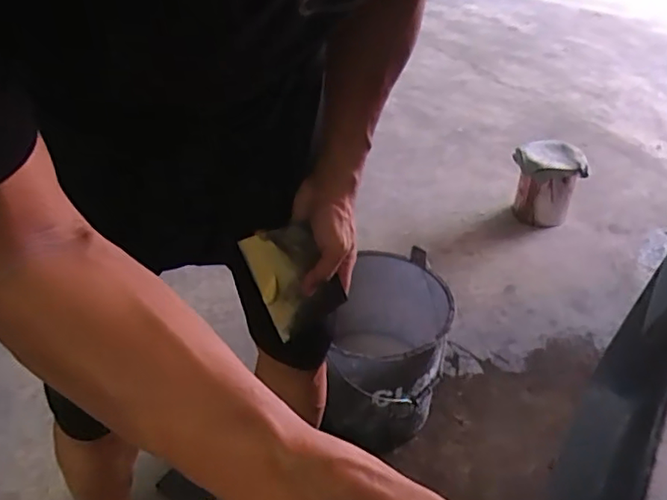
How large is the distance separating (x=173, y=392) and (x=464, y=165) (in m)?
2.10

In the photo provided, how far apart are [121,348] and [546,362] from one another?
4.106 ft

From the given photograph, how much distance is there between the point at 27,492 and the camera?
1.04 m

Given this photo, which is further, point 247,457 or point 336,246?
point 336,246

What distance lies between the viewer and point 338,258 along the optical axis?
58.7 centimetres

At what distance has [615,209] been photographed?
77.78 inches

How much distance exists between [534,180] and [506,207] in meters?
0.16

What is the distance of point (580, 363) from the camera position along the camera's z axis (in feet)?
4.41

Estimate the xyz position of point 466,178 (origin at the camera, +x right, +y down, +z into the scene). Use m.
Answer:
(0.502, -0.269, 2.115)

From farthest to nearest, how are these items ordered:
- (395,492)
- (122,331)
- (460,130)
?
(460,130)
(122,331)
(395,492)

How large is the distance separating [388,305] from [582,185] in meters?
1.23

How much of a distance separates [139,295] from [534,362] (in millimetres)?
1224

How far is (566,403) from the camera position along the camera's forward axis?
1235 mm

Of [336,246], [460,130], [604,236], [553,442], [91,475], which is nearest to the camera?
[336,246]

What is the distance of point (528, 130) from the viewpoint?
2.65 metres

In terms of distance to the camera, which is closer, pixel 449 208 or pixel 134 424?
pixel 134 424

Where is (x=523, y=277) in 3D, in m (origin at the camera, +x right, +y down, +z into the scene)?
(0.541, 0.079, 1.596)

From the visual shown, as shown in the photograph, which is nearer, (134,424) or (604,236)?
(134,424)

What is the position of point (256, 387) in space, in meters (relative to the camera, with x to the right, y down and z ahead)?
(-0.040, 0.071, 0.287)

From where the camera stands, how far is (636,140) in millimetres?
2528

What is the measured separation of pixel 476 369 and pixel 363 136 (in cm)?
89.7

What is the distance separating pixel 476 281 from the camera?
63.08 inches

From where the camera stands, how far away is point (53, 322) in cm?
27.9
